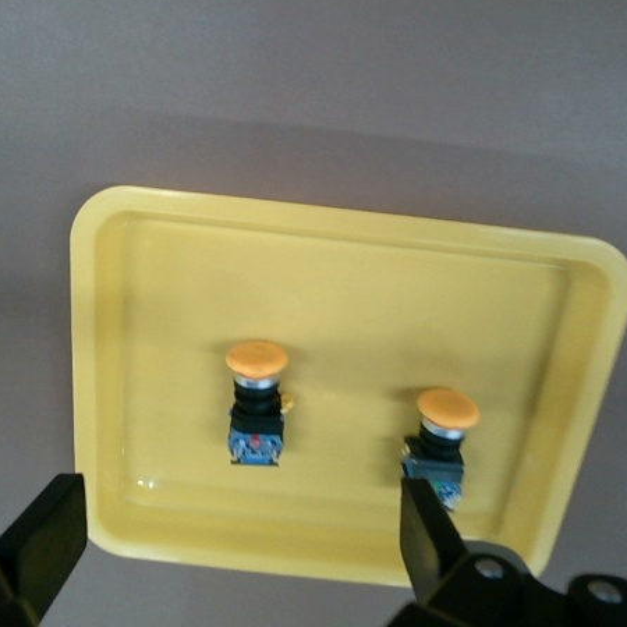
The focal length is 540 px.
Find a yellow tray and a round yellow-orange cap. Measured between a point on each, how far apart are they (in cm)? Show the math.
Yellow tray: at (388, 307), depth ≈ 35.0 cm
Round yellow-orange cap: at (446, 407), depth ≈ 34.7 cm
Gap across the image ≈ 7.5 cm
Depth gap = 35.0 - 34.7 = 0.3 cm
Distance = √(gap across the image² + depth gap²) = √(7.5² + 0.3²) = 7.5 cm
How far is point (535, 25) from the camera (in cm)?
29.9
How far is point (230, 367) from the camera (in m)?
0.332
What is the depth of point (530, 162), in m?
0.321
